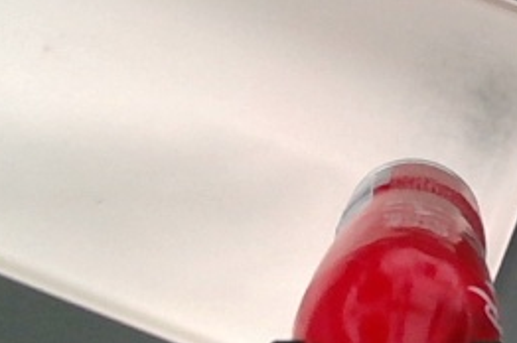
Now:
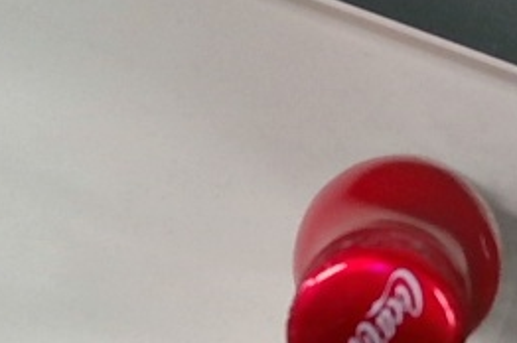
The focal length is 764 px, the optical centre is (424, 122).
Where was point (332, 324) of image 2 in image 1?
moved
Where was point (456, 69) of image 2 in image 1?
out of view
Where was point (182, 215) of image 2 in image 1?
[293, 89]
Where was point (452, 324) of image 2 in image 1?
moved
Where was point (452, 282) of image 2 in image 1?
moved
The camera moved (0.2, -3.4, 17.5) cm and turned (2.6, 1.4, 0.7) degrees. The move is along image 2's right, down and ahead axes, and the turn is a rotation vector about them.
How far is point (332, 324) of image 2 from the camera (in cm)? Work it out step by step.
Same point in image 1: it moved, so can't triangulate
Depth by eye ≈ 11.4 cm
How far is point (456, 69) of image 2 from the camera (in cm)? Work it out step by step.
Same point in image 1: out of view, so can't triangulate
Depth by eye ≈ 30.0 cm
